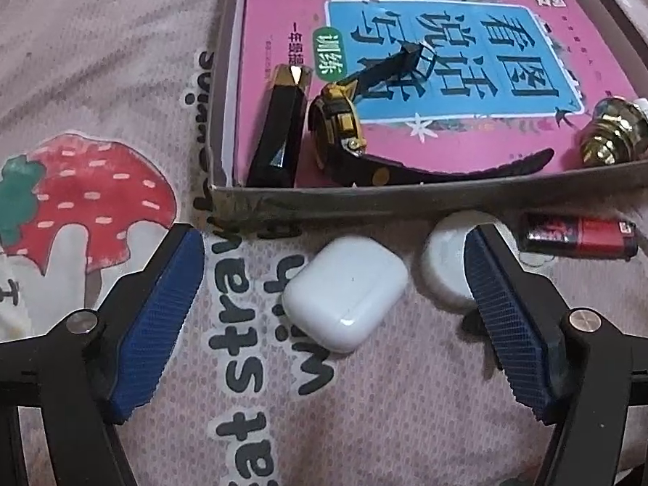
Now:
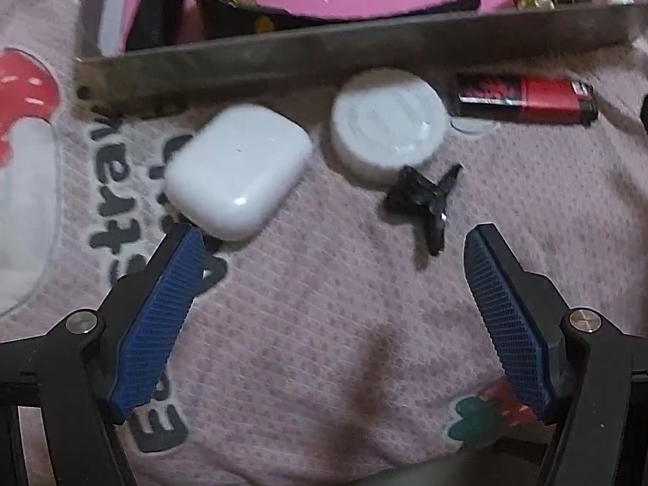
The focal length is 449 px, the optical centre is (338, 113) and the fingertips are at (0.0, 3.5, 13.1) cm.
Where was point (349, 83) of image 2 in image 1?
[441, 222]
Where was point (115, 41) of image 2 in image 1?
[232, 160]
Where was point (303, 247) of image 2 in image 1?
[396, 359]
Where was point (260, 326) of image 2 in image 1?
[357, 420]
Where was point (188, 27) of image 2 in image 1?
[304, 157]
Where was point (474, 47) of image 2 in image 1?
[544, 193]
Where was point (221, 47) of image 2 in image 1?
[345, 193]
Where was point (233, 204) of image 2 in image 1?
[342, 323]
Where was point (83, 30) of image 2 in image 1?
[212, 153]
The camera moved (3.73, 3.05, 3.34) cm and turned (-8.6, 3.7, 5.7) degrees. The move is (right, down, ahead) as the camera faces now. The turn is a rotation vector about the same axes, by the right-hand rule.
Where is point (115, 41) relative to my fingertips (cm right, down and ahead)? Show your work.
In image 1: (232, 160)
Lens distortion: too large to triangulate
Estimated depth ≈ 19.5 cm
Right of the camera ≈ -10.7 cm
Down from the camera ≈ -3.5 cm
Offset = (right, down, depth) − fingertips = (-10.7, -3.5, 19.5) − (0.0, 3.5, 13.1) = (-10.7, -7.0, 6.4) cm
Between the fingers? no
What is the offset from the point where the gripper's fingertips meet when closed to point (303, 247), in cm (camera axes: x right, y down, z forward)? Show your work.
In image 1: (396, 359)
Lens distortion: too large to triangulate
Estimated depth ≈ 16.8 cm
Right of the camera ≈ -1.3 cm
Down from the camera ≈ 5.2 cm
Offset = (right, down, depth) − fingertips = (-1.3, 5.2, 16.8) − (0.0, 3.5, 13.1) = (-1.3, 1.7, 3.7) cm
Between the fingers? no
